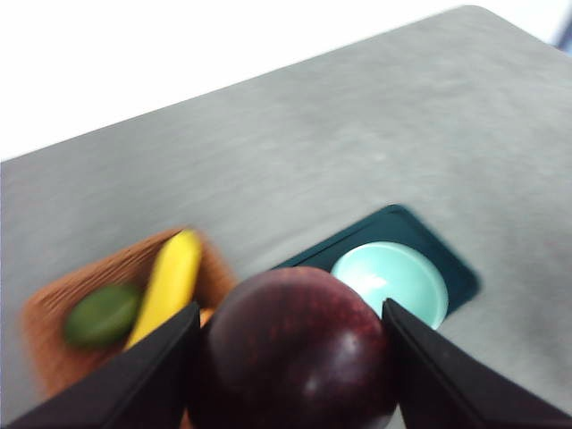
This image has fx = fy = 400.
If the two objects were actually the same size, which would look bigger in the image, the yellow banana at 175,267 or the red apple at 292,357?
The red apple.

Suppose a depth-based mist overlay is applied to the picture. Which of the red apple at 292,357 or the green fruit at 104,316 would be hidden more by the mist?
The green fruit.

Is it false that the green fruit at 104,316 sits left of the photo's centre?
No.

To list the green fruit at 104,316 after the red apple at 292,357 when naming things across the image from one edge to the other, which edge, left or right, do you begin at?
Right.

